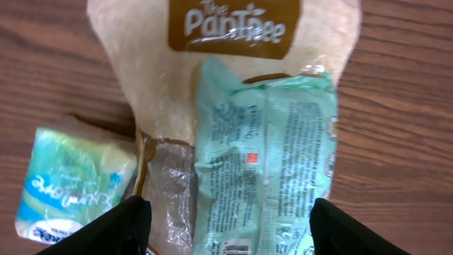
<question>Based on the hand-eye camera, up or down to aim at the light green wipes pack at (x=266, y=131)?</question>
<answer>up</answer>
<question>What's the remaining forward stroke to the light green wipes pack (mm)?</question>
<answer>30 mm</answer>
<question>Relative to the hand, does the light green wipes pack fall on the left or right?</question>
<answer>right</answer>
